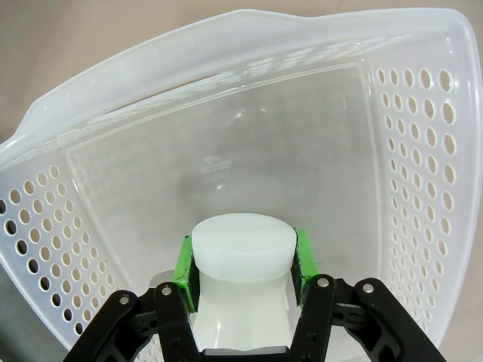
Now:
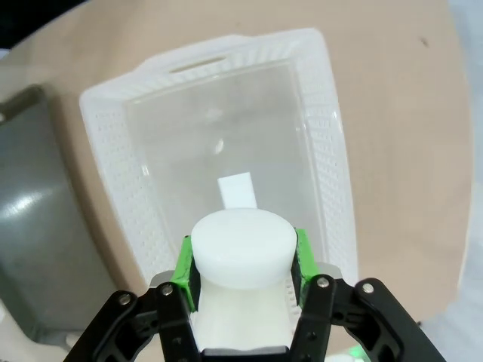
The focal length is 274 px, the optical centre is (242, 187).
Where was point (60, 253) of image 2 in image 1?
[38, 322]
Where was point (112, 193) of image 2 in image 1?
[54, 330]
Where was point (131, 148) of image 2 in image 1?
[81, 229]
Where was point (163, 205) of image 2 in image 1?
hidden
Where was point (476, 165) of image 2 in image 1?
out of view
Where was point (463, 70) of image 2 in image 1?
out of view
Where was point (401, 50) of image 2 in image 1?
out of view
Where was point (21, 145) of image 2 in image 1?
out of view
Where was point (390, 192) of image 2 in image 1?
[470, 259]
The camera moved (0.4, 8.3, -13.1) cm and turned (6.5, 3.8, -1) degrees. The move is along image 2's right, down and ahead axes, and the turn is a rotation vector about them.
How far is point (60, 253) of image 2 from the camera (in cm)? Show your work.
Match in image 1: (38, 322)
Lens distortion: too large to triangulate
Depth by eye ≈ 32.2 cm
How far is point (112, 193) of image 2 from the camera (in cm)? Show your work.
Match in image 1: (54, 330)
Lens distortion: too large to triangulate
Depth by eye ≈ 22.5 cm
